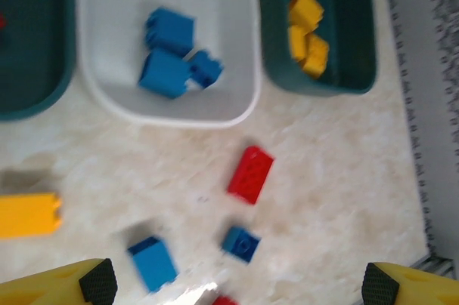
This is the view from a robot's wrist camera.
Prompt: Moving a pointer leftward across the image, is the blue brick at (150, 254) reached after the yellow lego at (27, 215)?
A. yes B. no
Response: B

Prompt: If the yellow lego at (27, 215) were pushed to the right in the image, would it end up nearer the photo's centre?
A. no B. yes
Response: B

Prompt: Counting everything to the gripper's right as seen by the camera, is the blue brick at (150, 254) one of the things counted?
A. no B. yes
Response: A

